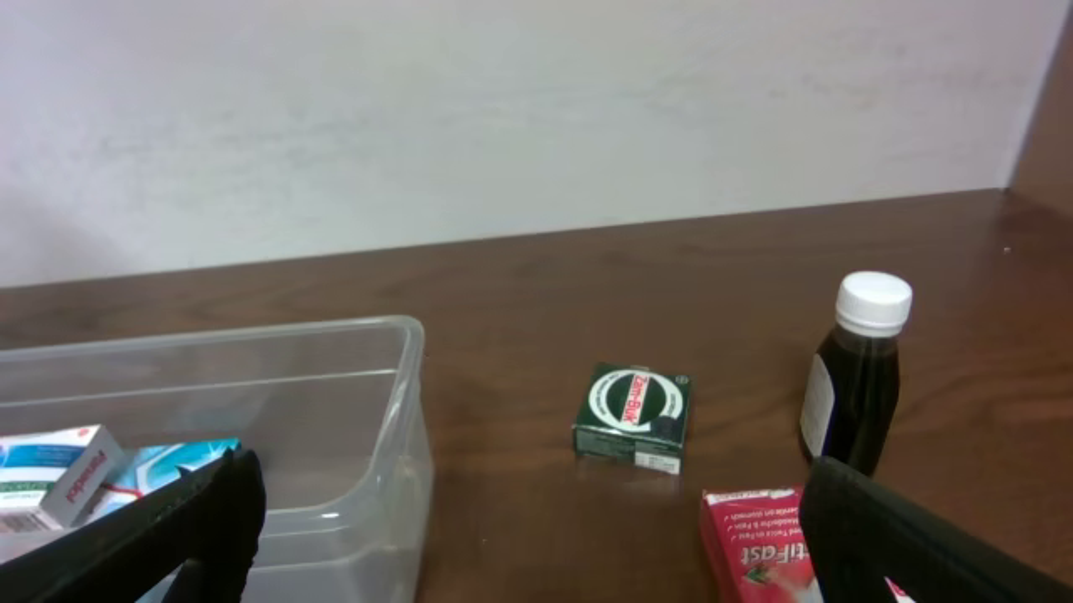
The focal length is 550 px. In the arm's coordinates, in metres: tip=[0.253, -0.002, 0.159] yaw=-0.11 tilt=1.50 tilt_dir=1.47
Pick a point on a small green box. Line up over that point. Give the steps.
Small green box: at (634, 409)
Where the gripper would land: below the picture
Error right in the picture ≈ 0.041 m
Error up in the picture ≈ 0.184 m
Picture right, in the arm's axes = (cos(yaw), sin(yaw)) = (cos(-0.11), sin(-0.11)) = (0.994, -0.110)
Picture up, in the arm's axes = (-sin(yaw), cos(yaw)) = (0.110, 0.994)
Move = error right × picture right + error up × picture up = 0.041 × (0.994, -0.110) + 0.184 × (0.110, 0.994) = (0.061, 0.178) m
Target = tip + move = (0.253, -0.002) + (0.061, 0.178) = (0.314, 0.176) m
Distance to move = √(0.061² + 0.178²) = 0.188 m
Lined up already (within 0.02 m)? 0.188 ≥ 0.02, so no
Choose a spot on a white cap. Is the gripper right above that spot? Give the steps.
White cap: at (874, 304)
Where the gripper would land: below the picture
Error right in the picture ≈ 0.148 m
Error up in the picture ≈ 0.150 m
Picture right, in the arm's axes = (cos(yaw), sin(yaw)) = (cos(-0.11), sin(-0.11)) = (0.994, -0.110)
Picture up, in the arm's axes = (-sin(yaw), cos(yaw)) = (0.110, 0.994)
Move = error right × picture right + error up × picture up = 0.148 × (0.994, -0.110) + 0.150 × (0.110, 0.994) = (0.164, 0.133) m
Target = tip + move = (0.253, -0.002) + (0.164, 0.133) = (0.417, 0.131) m
Distance to move = √(0.164² + 0.133²) = 0.211 m
Lined up (within 0.02 m)? 0.211 ≥ 0.02, so no
